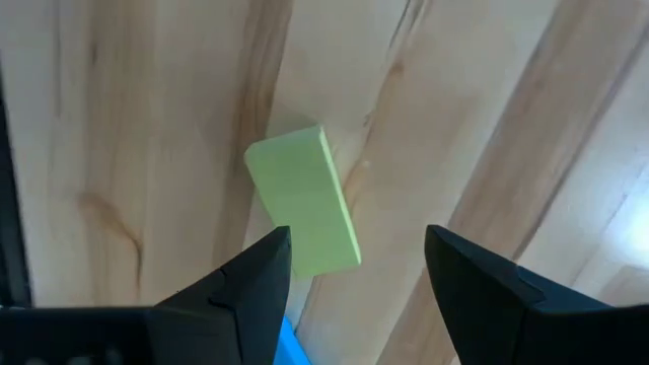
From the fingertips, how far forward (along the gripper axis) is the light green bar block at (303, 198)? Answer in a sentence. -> Looking down the gripper's axis, the fingertips are behind the light green bar block at (303, 198) by 1.8 cm.
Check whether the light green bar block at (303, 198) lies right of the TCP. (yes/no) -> No.
